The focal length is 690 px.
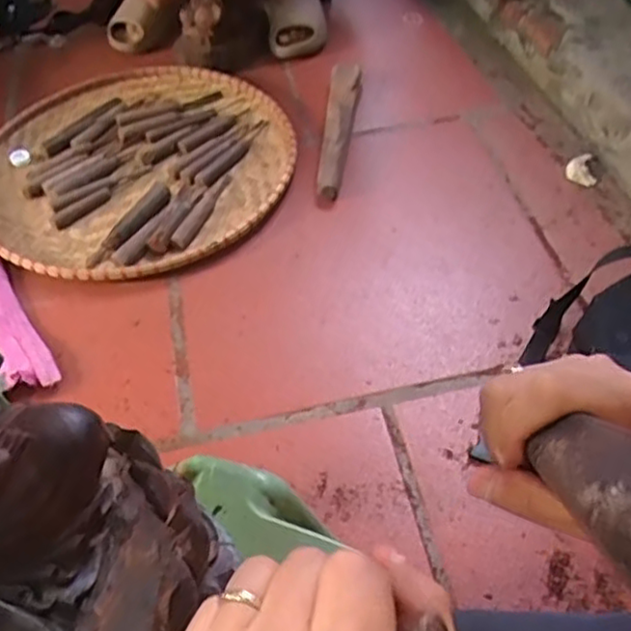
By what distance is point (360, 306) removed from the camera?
86.7 cm

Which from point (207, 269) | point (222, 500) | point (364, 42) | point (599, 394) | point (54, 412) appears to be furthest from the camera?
point (364, 42)

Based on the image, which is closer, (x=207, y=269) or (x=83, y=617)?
(x=83, y=617)

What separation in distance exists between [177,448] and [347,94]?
61.7 centimetres

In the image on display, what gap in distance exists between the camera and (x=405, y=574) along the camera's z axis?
225mm

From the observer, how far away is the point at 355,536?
0.68 m

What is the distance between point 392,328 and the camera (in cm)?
84.0

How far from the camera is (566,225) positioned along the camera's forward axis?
92.6cm

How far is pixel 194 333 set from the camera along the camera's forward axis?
2.803 ft

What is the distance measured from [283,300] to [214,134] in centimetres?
34.3

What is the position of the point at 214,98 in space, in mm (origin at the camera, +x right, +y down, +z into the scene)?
(-165, -354, 1140)

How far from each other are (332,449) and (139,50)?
2.739 feet

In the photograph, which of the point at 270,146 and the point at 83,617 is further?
the point at 270,146

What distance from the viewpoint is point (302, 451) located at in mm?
745

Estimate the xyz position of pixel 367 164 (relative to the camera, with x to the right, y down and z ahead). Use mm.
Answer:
(76, -221, 1016)

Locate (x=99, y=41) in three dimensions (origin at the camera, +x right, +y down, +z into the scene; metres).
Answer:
(-0.387, -0.490, 1.254)

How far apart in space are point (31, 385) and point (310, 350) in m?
0.33

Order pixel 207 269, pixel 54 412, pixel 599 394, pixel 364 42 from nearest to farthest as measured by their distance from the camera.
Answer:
1. pixel 599 394
2. pixel 54 412
3. pixel 207 269
4. pixel 364 42

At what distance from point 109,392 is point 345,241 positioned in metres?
0.36

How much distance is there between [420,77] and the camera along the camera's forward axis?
3.644ft

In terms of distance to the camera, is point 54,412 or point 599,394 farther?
point 54,412

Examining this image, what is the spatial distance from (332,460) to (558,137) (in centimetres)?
60.7

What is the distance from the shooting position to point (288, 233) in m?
0.94
